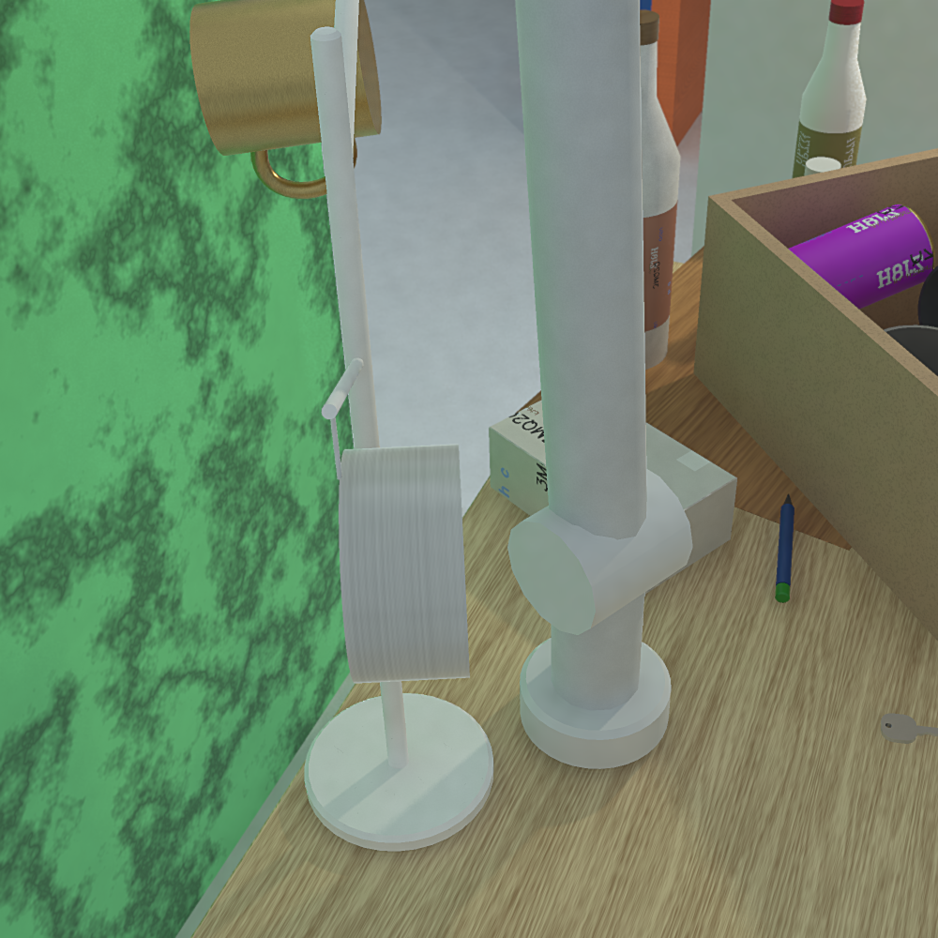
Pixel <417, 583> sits 51.8 cm from the camera.
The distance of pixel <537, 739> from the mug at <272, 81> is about 42.4 cm.
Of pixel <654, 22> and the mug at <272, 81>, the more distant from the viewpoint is pixel <654, 22>.
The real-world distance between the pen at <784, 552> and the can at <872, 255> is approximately 24.8 cm.
